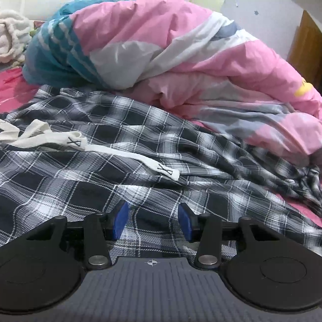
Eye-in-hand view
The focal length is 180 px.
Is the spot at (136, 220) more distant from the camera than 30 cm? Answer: No.
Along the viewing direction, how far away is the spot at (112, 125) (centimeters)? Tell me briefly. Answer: The camera sees the spot at (112, 125) at a depth of 26.4 cm.
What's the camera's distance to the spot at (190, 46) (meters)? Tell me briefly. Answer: From the viewpoint of this photo, the spot at (190, 46) is 0.301 m away.
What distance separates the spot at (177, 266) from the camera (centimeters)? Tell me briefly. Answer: From where the picture was taken, the spot at (177, 266) is about 6.0 cm away.
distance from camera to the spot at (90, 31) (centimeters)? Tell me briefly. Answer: Measured from the camera, the spot at (90, 31) is 24.5 cm away.
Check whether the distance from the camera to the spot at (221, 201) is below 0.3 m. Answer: Yes.
